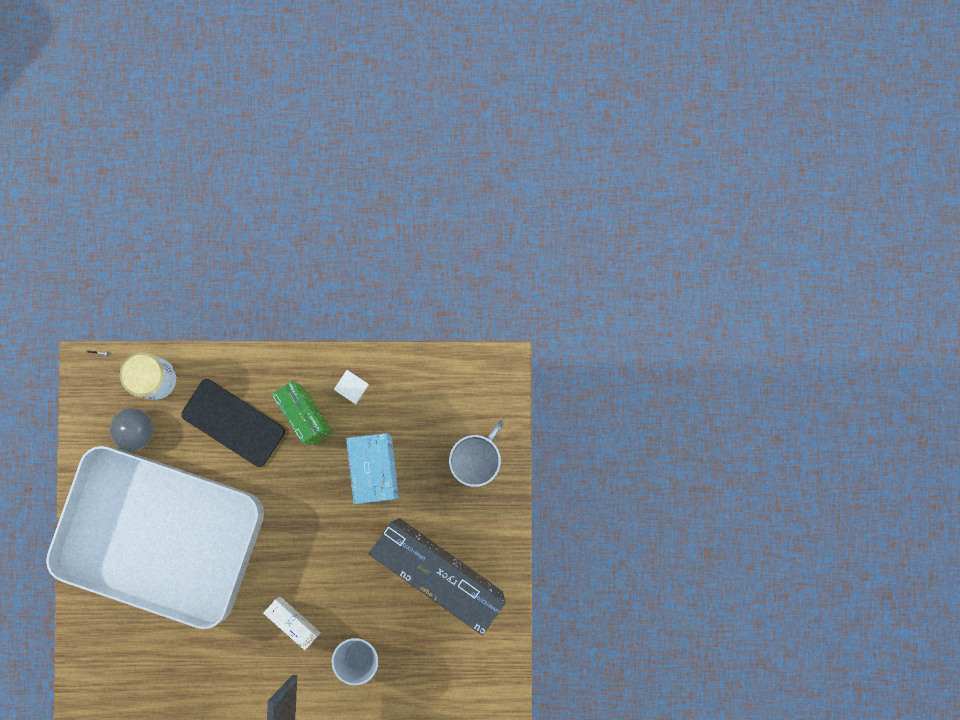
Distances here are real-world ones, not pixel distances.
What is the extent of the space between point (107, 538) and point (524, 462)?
2.152ft

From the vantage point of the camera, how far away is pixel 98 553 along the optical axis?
111.03 inches

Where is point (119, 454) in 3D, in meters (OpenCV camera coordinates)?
(-0.559, 0.147, 2.830)

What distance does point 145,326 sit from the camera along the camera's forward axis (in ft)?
11.604

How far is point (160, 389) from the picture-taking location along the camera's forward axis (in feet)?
8.993

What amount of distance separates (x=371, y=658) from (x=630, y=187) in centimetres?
118.6

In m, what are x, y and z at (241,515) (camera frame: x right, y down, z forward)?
(-0.369, 0.241, 2.825)

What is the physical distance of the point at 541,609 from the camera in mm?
3503

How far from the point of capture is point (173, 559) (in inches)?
111.02

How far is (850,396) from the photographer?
139.04 inches

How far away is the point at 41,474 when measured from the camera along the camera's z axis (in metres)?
3.517

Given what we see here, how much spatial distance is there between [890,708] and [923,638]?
148 mm

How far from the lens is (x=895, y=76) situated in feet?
11.725

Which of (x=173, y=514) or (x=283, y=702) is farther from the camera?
(x=173, y=514)

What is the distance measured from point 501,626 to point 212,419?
1.805ft

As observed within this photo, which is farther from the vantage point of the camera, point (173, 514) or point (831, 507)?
point (831, 507)

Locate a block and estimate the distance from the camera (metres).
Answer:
(351, 387), 2.818 metres

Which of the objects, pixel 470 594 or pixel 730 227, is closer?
pixel 470 594
